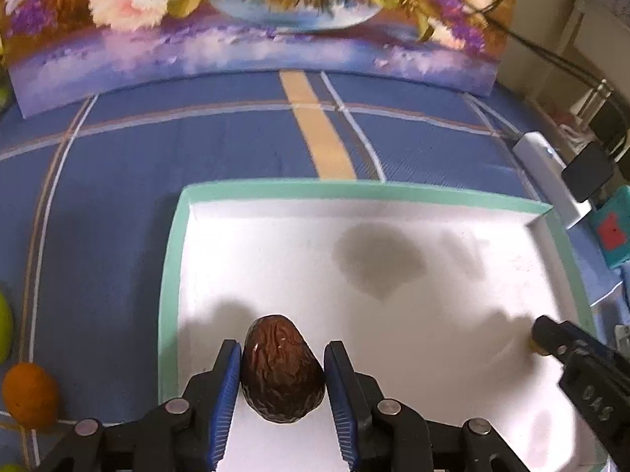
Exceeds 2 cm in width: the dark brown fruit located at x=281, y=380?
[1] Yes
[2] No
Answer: [1]
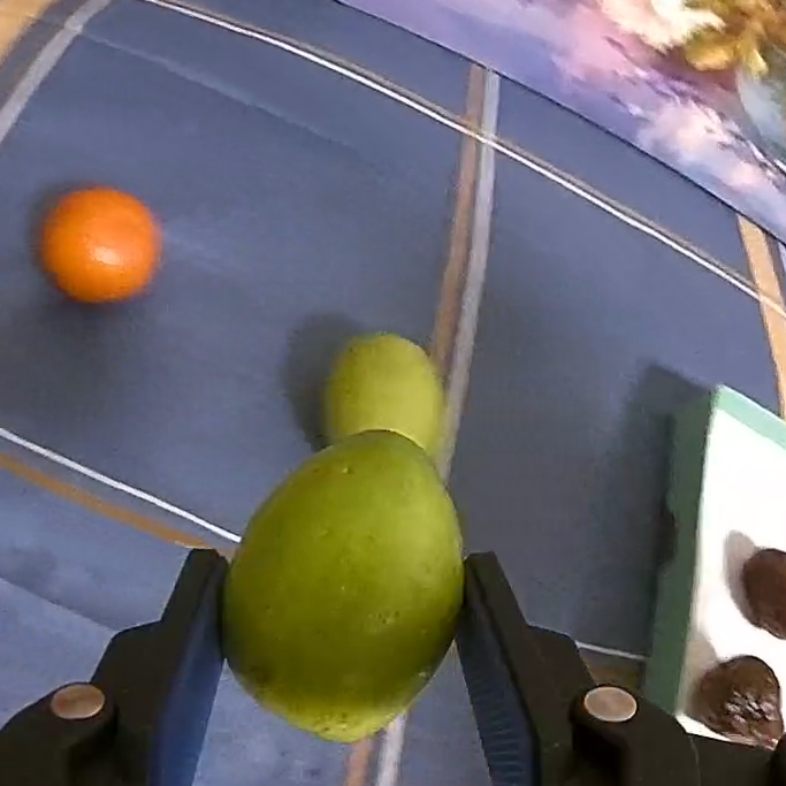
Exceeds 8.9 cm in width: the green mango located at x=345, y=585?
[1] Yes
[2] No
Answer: [2]
